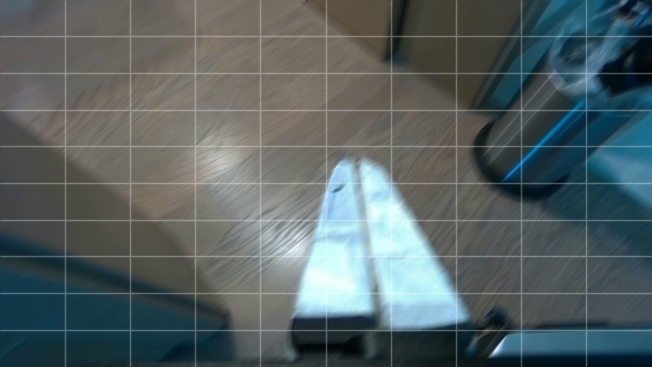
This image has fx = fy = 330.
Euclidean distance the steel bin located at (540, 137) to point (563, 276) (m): 0.315
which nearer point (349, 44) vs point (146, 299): point (146, 299)
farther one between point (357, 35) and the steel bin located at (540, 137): point (357, 35)
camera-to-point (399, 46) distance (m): 0.976
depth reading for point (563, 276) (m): 0.715
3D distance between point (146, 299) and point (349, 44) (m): 0.928
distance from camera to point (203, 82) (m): 0.987
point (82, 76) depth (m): 1.008
